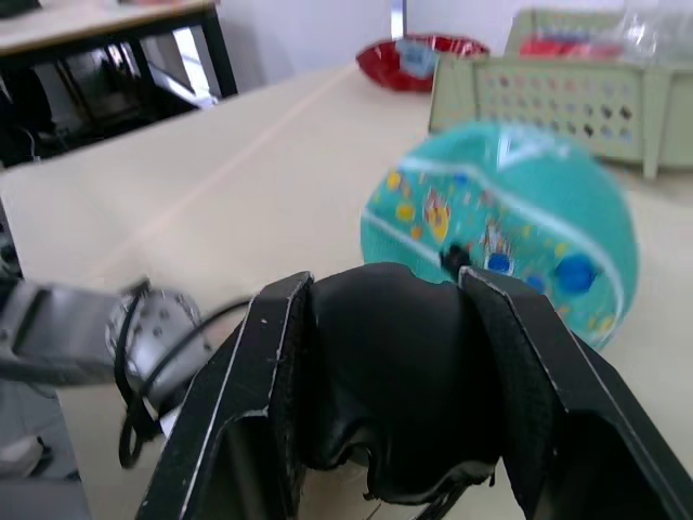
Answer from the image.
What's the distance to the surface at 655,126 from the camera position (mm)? ~416 millimetres
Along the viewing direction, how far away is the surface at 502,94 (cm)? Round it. ~50 centimetres
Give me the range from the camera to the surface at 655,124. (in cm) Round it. ~42 centimetres
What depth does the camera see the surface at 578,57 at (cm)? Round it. ~47 centimetres
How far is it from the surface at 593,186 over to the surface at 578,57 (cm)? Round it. ~33 centimetres
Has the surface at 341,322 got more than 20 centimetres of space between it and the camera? no
